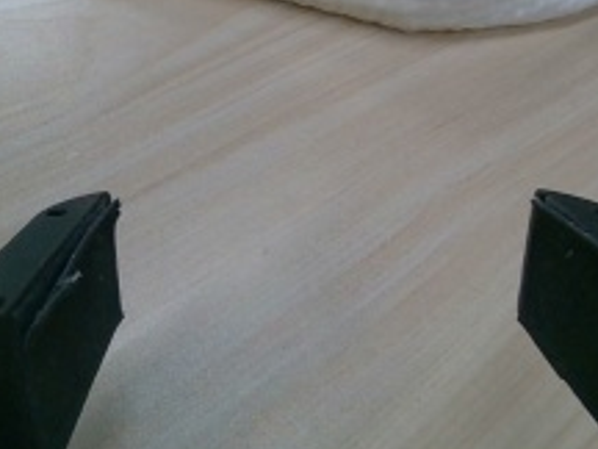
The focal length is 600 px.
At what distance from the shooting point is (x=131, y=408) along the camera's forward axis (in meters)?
0.124

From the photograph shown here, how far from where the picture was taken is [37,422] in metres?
0.068

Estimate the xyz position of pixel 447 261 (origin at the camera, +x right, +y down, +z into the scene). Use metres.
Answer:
(0.040, 0.010, 0.165)

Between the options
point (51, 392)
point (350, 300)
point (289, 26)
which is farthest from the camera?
point (289, 26)

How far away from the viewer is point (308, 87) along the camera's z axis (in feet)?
0.613

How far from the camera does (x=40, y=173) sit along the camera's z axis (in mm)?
146

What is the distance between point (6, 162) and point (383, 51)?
0.126m

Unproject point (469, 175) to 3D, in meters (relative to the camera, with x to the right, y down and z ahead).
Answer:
(0.051, -0.015, 0.184)

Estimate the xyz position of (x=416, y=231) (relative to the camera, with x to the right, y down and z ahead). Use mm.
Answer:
(32, 2, 168)

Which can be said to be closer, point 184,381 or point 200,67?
point 184,381

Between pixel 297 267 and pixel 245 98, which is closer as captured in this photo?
pixel 297 267

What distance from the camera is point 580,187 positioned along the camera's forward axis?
193 mm

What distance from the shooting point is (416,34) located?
0.706 feet

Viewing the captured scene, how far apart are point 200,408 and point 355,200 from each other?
0.231 feet

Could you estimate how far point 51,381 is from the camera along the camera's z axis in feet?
0.233

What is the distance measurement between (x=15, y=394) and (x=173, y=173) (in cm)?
9.7

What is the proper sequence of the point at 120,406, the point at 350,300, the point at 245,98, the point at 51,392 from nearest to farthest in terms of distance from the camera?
the point at 51,392
the point at 120,406
the point at 350,300
the point at 245,98

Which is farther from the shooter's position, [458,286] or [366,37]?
[366,37]

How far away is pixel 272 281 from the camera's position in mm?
148

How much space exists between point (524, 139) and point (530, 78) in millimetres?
32

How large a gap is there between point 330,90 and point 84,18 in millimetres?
80

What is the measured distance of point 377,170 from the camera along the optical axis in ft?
0.577

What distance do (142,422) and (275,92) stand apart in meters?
0.103
